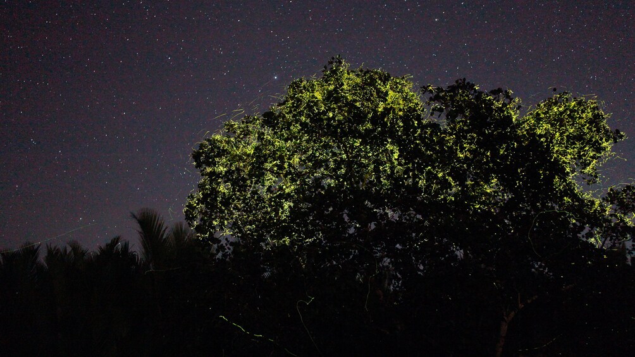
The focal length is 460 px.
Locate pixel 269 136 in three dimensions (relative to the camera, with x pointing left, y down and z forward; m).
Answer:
(0.90, -0.79, 8.65)

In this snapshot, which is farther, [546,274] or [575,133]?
[575,133]

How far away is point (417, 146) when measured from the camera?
25.1 feet

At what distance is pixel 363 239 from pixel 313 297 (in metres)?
1.21

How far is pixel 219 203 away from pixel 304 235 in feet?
6.08

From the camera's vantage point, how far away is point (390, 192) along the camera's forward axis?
294 inches

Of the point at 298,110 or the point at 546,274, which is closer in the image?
the point at 546,274

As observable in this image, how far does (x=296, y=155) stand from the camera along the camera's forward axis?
27.6 ft

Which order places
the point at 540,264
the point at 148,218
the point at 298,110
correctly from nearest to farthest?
the point at 540,264 < the point at 298,110 < the point at 148,218

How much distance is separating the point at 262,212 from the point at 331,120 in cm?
211

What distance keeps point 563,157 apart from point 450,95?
7.85 feet

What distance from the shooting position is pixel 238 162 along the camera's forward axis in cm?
845

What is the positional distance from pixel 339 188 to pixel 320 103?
1.72 meters

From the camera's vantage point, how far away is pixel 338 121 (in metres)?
8.00

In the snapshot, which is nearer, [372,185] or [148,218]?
[372,185]

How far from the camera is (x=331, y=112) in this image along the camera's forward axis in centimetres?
819

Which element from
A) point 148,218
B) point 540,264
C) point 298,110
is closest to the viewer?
point 540,264

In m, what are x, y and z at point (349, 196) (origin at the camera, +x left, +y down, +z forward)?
(-0.51, 0.29, 7.36)

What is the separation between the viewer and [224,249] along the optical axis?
7.95 m

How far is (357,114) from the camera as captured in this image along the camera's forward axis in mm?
8031

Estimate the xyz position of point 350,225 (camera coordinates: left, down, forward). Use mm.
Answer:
(-515, 740, 7219)

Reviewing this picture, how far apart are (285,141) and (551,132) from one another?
481 cm

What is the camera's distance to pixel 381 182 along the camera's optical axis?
26.1 ft
